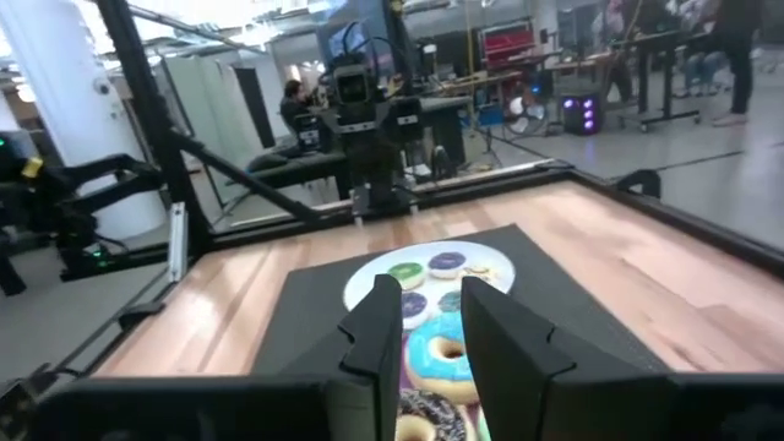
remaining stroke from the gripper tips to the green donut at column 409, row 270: 34.8cm
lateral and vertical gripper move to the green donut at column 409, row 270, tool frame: 0.6cm right / 17.3cm down
